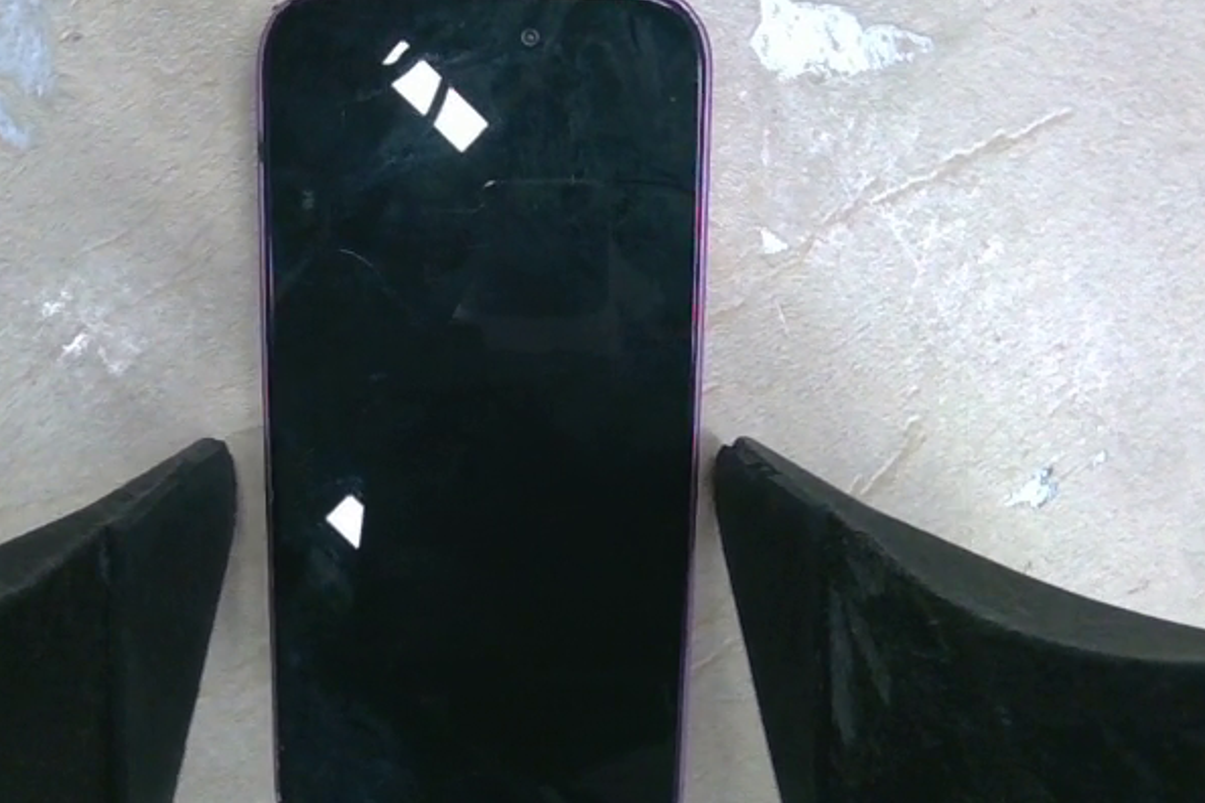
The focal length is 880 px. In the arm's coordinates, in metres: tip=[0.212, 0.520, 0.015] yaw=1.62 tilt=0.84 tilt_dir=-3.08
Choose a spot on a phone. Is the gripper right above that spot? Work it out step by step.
Phone: pixel (483, 114)
Where the gripper would land: (475, 457)
Gap right in the picture ≈ 0.002 m
Gap up in the picture ≈ 0.056 m
Picture right, in the arm's axes = (cos(yaw), sin(yaw)) = (cos(1.62), sin(1.62)) = (-0.049, 0.999)
Picture up, in the arm's axes = (-sin(yaw), cos(yaw)) = (-0.999, -0.049)
Move = gap right × picture right + gap up × picture up = 0.002 × (-0.049, 0.999) + 0.056 × (-0.999, -0.049) = (-0.056, -0.001) m
Target = tip + move = (0.212, 0.520) + (-0.056, -0.001) = (0.156, 0.519) m
Distance to move = √((-0.056)² + (-0.001)²) = 0.056 m
Lined up (within 0.02 m)? 0.056 ≥ 0.02, so no
